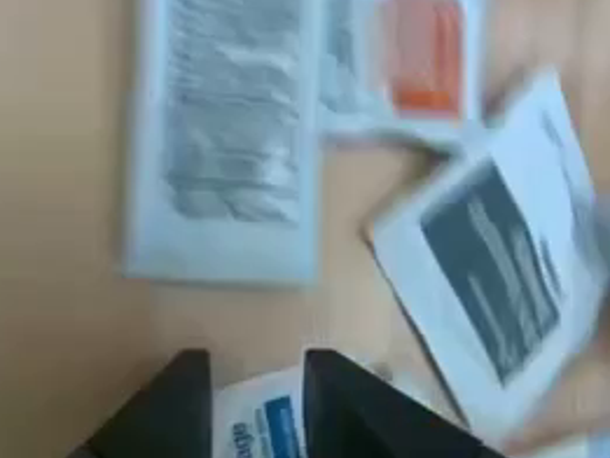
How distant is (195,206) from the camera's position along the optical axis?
0.11 meters

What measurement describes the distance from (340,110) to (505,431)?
0.229 ft

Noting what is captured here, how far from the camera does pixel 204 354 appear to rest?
0.10m

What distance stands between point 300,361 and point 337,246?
20mm

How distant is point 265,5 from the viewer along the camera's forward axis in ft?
0.39

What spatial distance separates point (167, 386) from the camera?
3.50 inches

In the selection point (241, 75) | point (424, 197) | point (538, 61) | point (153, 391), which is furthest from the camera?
point (538, 61)

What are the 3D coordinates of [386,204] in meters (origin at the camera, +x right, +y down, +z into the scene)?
(0.013, -0.004, 0.133)

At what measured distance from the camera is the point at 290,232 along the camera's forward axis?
0.12 meters

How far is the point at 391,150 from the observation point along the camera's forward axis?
133 millimetres

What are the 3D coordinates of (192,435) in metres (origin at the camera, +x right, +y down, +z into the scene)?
(-0.012, 0.022, 0.077)

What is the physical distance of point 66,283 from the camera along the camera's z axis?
0.10m

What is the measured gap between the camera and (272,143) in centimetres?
11.8

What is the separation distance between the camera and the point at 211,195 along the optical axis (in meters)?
0.11

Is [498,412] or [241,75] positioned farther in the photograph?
[498,412]

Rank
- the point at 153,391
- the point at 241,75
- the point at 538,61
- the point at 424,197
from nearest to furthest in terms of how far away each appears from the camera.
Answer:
the point at 153,391 < the point at 241,75 < the point at 424,197 < the point at 538,61

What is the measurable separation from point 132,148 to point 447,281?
2.52 inches

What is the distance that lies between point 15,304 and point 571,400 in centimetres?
11.6

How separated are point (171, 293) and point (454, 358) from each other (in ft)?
0.19

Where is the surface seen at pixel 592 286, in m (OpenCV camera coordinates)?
(0.058, 0.012, 0.164)

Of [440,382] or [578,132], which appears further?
[578,132]

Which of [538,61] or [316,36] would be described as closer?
[316,36]

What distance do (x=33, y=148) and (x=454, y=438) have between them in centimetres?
6.2
